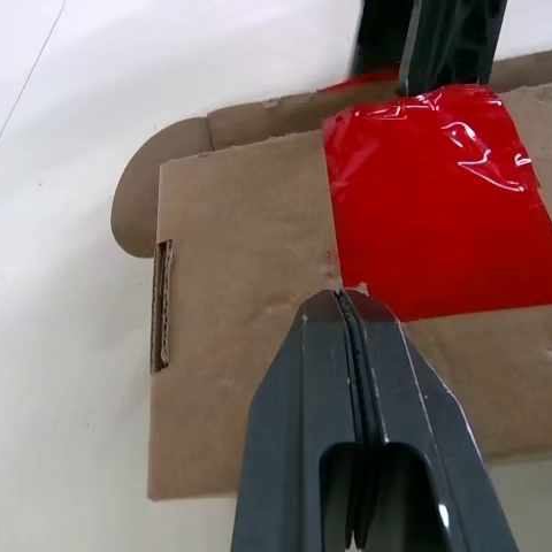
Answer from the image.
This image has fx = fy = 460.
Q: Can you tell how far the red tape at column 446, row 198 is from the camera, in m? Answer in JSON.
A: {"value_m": 0.108}
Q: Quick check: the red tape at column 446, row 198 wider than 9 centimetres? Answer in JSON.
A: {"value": false}
